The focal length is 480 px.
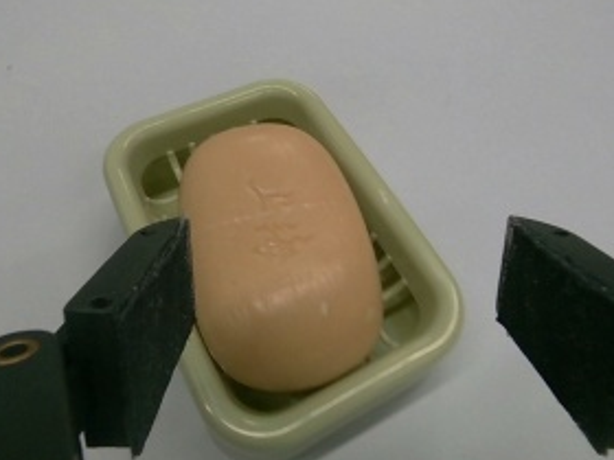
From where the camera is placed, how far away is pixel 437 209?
0.198 m

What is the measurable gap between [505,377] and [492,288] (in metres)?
0.033

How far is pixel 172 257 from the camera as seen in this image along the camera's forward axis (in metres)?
0.086

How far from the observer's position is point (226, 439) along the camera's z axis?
12.3 cm

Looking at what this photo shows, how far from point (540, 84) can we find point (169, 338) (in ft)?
0.751

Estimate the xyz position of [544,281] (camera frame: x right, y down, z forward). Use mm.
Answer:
(42, 9, 86)

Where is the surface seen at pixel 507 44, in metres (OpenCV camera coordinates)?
(0.107, -0.099, 0.253)

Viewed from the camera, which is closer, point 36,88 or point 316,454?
point 316,454

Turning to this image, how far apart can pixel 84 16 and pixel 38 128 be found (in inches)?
3.04

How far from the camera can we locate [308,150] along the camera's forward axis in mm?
159

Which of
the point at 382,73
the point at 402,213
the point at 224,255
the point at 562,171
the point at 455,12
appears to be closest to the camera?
the point at 224,255

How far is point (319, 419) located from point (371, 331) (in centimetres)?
2.9

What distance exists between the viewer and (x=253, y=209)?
5.69 inches

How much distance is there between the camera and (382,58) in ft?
0.792

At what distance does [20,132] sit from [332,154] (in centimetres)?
13.8

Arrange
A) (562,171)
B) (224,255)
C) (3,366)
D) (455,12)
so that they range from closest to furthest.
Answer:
1. (3,366)
2. (224,255)
3. (562,171)
4. (455,12)

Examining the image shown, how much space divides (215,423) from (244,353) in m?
0.019

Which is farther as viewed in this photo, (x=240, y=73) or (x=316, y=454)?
(x=240, y=73)

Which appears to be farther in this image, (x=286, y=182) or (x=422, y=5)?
(x=422, y=5)

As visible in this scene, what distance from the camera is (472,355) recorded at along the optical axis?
16.8 cm

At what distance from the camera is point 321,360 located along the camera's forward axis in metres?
0.132

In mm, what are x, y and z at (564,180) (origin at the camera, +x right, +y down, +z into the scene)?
(113, -22, 210)

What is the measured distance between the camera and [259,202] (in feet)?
0.478
